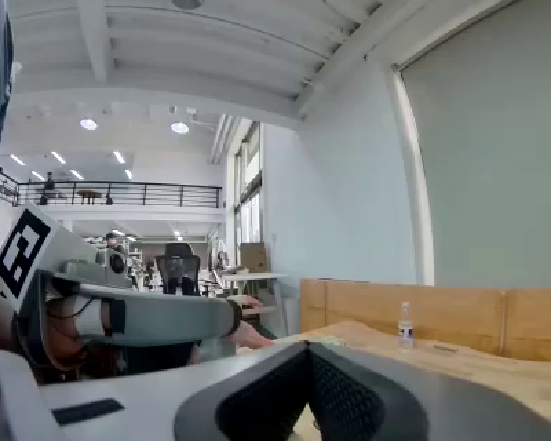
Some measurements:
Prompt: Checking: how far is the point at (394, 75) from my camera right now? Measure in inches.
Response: The depth is 50.8 inches.

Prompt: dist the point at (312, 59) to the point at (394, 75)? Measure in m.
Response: About 0.869 metres, straight-line.

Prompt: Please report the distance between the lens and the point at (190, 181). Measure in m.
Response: I'd say 6.901 metres.

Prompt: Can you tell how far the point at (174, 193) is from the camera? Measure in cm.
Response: Estimated at 684.9 centimetres.

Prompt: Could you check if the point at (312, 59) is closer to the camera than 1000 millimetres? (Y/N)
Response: N

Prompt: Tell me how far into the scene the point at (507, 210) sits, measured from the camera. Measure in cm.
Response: Roughly 63.7 centimetres.

